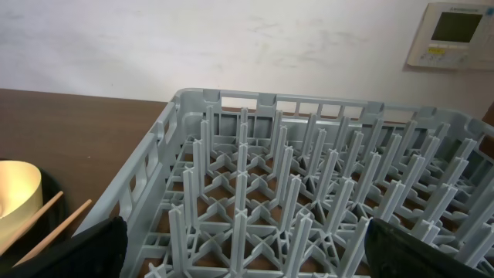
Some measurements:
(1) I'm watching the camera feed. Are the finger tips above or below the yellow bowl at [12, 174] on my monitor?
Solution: In the image, the finger tips are below the yellow bowl at [12, 174].
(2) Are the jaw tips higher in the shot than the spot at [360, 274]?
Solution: Yes.
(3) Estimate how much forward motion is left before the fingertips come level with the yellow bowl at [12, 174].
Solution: 18.0 centimetres ahead.
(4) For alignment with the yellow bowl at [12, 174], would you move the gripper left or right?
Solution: Left, I think.
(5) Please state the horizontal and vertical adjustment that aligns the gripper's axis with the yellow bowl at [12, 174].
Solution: Move the gripper 28.1 centimetres to the left and 9.2 centimetres down.
